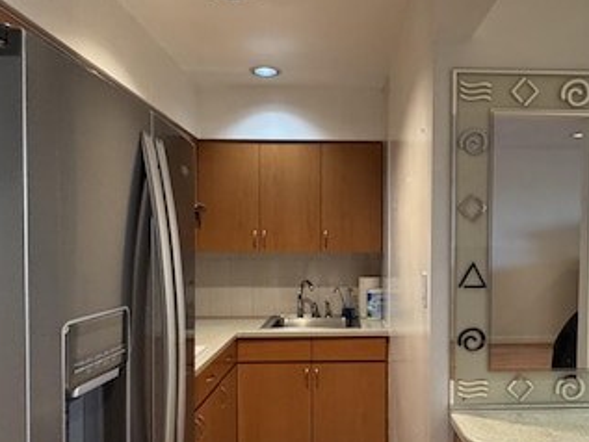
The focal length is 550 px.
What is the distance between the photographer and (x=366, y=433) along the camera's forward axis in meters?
3.30

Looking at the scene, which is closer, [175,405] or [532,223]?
[175,405]

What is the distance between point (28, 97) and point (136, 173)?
0.28m

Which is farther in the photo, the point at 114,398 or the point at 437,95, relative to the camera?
the point at 437,95

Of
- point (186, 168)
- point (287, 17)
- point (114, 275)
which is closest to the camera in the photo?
point (114, 275)

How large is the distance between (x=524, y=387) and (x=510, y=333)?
0.20m

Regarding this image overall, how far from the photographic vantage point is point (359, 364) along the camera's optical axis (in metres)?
3.32

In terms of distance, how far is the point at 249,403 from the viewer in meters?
3.37

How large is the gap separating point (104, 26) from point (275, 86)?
1.56m

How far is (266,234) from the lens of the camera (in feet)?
12.5

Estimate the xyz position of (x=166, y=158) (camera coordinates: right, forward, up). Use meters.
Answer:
(-0.24, 1.14, 0.12)

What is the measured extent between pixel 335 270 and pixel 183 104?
152 cm

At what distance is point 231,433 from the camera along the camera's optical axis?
319 centimetres

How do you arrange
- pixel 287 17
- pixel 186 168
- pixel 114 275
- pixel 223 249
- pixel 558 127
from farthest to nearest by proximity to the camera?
pixel 223 249
pixel 287 17
pixel 558 127
pixel 186 168
pixel 114 275

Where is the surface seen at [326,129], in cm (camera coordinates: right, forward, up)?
(23, 374, 61)

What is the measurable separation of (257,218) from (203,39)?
127 centimetres

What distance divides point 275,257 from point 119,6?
202cm

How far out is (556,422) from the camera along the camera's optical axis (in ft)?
5.26

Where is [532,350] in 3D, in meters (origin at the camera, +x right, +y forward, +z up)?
(0.82, 1.76, -0.44)

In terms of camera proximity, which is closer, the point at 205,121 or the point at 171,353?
the point at 171,353

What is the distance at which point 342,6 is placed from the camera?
244cm

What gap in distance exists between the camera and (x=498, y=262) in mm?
1770

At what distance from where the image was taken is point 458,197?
5.87 feet
